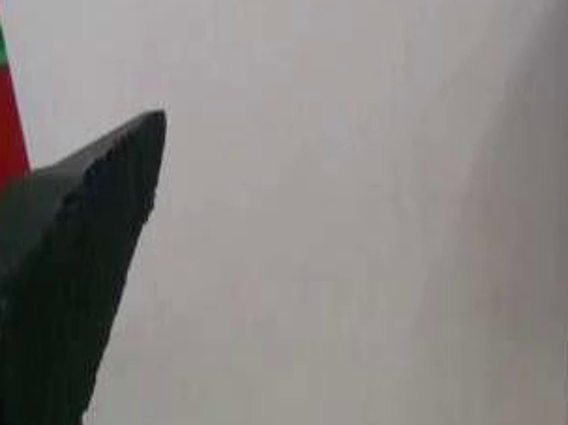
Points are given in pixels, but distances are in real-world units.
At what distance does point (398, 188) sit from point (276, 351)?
15.9 centimetres

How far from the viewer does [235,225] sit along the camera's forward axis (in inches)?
21.30

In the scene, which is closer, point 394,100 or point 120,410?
point 394,100

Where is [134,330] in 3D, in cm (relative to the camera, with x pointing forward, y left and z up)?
(58.4, 13.4, -8.0)

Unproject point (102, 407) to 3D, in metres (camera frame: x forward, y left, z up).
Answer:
(0.608, 0.168, -0.136)

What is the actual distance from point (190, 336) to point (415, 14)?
29.6 cm

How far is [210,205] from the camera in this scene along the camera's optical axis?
0.541 meters

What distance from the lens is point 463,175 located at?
1.611 feet

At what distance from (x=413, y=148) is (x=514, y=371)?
0.175 meters

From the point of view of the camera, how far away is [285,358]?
563 millimetres

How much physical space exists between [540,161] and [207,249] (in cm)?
29.1

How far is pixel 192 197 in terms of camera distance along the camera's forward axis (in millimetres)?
543

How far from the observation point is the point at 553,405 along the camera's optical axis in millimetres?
526

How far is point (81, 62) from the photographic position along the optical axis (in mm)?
533

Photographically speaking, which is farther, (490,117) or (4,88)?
(4,88)

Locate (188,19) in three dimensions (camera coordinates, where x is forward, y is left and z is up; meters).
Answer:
(0.505, 0.077, 0.120)

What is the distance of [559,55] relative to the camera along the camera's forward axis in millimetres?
454

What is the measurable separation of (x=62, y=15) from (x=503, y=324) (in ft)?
1.394

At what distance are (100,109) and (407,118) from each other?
0.264 m

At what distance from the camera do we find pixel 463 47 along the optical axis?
46.6 cm
